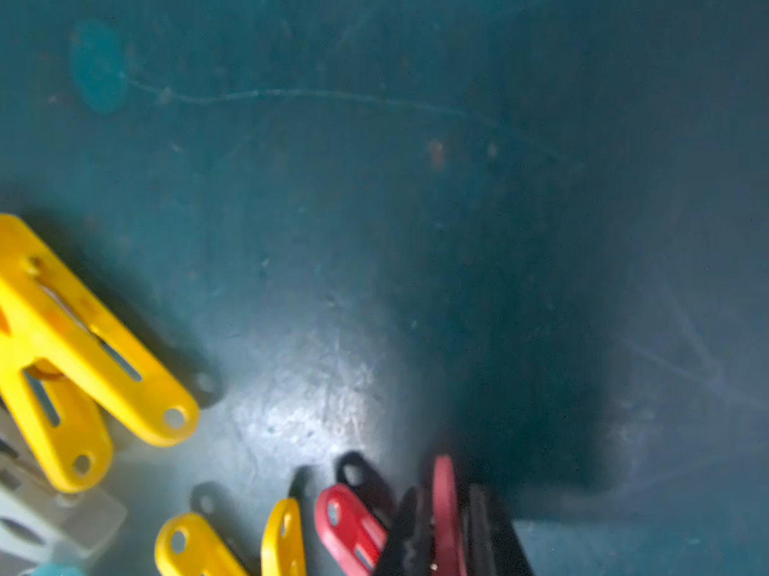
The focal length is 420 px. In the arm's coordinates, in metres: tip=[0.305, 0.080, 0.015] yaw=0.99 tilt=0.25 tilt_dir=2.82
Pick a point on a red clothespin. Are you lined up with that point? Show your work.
Red clothespin: pixel (350, 529)
Going straight down, the gripper lands at: (456, 521)
Gap right in the image ≈ -0.024 m
Gap up in the image ≈ -0.003 m
Image right, in the arm's axes = (cos(yaw), sin(yaw)) = (cos(0.99), sin(0.99)) = (0.549, 0.836)
Image up, in the arm's axes = (-sin(yaw), cos(yaw)) = (-0.836, 0.549)
Move = gap right * image right + gap up * image up = -0.024 * (0.549, 0.836) + (-0.003) * (-0.836, 0.549) = (-0.011, -0.022) m
Target = tip + move = (0.305, 0.080) + (-0.011, -0.022) = (0.294, 0.058) m
Length of the move = sqrt((-0.011)^2 + (-0.022)^2) = 0.025 m
Lined up (within 0.02 m)? 0.025 >= 0.02, so no
